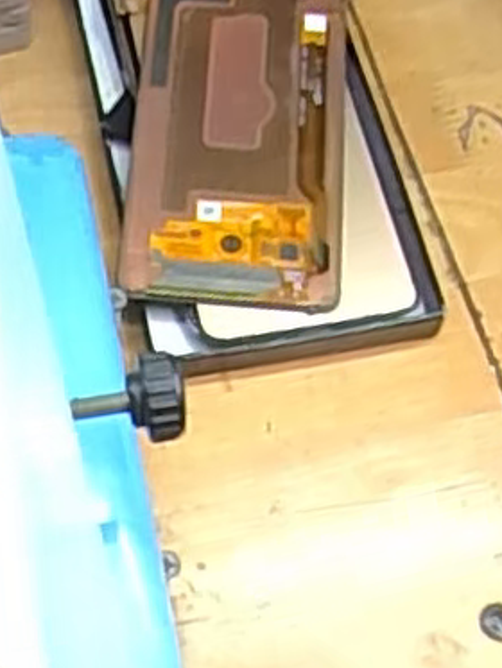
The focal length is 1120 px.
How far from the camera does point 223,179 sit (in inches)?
14.91

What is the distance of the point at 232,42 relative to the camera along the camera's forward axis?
405 millimetres

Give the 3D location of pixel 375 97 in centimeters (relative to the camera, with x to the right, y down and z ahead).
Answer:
(4.4, -8.5, 41.5)

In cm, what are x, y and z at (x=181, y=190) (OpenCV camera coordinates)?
(-2.3, -4.7, 37.5)

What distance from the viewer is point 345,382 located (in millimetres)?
367

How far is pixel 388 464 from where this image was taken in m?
0.353

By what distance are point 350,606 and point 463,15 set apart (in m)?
0.236

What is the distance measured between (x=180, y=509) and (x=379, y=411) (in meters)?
0.071

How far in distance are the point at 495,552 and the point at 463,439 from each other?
0.123ft

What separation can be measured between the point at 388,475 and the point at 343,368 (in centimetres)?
3.9

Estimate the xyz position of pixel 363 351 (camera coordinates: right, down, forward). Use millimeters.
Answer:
(36, 6, 369)

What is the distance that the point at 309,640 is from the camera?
325 millimetres

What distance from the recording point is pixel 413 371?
369 mm

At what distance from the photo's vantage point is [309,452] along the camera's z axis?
354 millimetres

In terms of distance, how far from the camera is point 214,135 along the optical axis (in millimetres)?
387

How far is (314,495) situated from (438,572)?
0.043 meters

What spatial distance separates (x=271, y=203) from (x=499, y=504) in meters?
0.120

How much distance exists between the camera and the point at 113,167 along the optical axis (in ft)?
1.331
